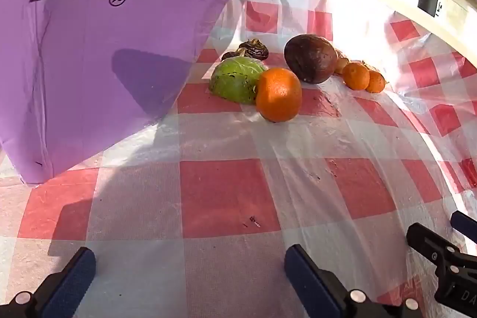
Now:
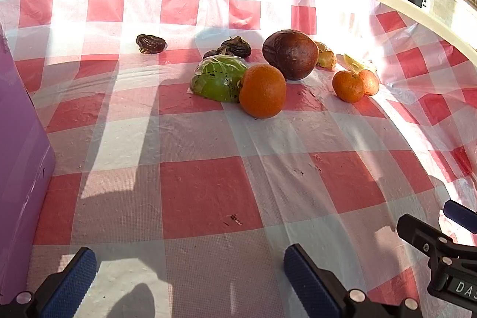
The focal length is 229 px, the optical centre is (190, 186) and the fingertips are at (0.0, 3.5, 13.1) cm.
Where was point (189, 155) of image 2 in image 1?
[208, 155]
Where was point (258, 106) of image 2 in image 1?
[274, 110]
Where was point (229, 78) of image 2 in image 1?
[249, 80]
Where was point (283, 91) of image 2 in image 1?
[299, 96]
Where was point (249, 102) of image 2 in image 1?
[265, 105]
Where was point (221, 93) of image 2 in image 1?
[240, 95]
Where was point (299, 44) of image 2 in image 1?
[319, 49]
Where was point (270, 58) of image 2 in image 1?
[288, 62]
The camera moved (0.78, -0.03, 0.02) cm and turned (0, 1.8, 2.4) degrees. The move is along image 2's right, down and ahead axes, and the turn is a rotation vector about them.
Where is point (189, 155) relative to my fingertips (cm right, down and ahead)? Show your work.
In image 1: (208, 155)
Lens distortion: too large to triangulate
Depth ~ 15.9 cm
Right of the camera = (x - centre x) * depth / focal length = (189 - 190) * 15.9 / 229 = -0.1 cm
Down from the camera = (y - centre y) * depth / focal length = (155 - 186) * 15.9 / 229 = -2.2 cm
From the fingertips = (right, down, depth) - fingertips = (-0.1, -2.2, 15.9) - (0.0, 3.5, 13.1) = (-0.1, -5.7, 2.8) cm
Between the fingers? no
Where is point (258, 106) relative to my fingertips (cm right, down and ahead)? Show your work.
In image 1: (274, 110)
Lens distortion: too large to triangulate
Depth ~ 16.6 cm
Right of the camera ~ 5.3 cm
Down from the camera ~ -6.2 cm
From the fingertips = (right, down, depth) - fingertips = (5.3, -6.2, 16.6) - (0.0, 3.5, 13.1) = (5.3, -9.7, 3.5) cm
Between the fingers? no
